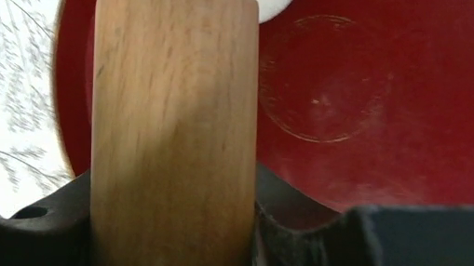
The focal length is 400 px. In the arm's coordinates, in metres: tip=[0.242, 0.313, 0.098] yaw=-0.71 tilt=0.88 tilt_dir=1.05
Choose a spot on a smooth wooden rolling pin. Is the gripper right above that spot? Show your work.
Smooth wooden rolling pin: pixel (176, 28)
Going straight down, the gripper lands at: (216, 116)
Gap right in the image ≈ 0.015 m, after correcting for the viewing angle (in raw pixels, the point is left of the landing spot)
Gap up in the image ≈ 0.031 m
Image right, in the arm's axes = (cos(yaw), sin(yaw)) = (cos(-0.71), sin(-0.71)) = (0.758, -0.652)
Image up, in the arm's axes = (-sin(yaw), cos(yaw)) = (0.652, 0.758)
Move = gap right × image right + gap up × image up = 0.015 × (0.758, -0.652) + 0.031 × (0.652, 0.758) = (0.032, 0.014) m
Goal = tip + move = (0.242, 0.313) + (0.032, 0.014) = (0.274, 0.327) m
Length of the move = √(0.032² + 0.014²) = 0.035 m
Lined up (within 0.02 m)? 0.035 ≥ 0.02, so no
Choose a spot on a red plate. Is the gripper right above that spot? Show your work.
Red plate: pixel (417, 44)
Going straight down, the gripper lands at: (216, 116)
Gap right in the image ≈ 0.107 m
Gap up in the image ≈ 0.039 m
Image right, in the arm's axes = (cos(yaw), sin(yaw)) = (cos(-0.71), sin(-0.71)) = (0.758, -0.652)
Image up, in the arm's axes = (-sin(yaw), cos(yaw)) = (0.652, 0.758)
Move = gap right × image right + gap up × image up = 0.107 × (0.758, -0.652) + 0.039 × (0.652, 0.758) = (0.107, -0.040) m
Goal = tip + move = (0.242, 0.313) + (0.107, -0.040) = (0.349, 0.273) m
Length of the move = √(0.107² + (-0.040)²) = 0.114 m
Lined up (within 0.02 m)? 0.114 ≥ 0.02, so no
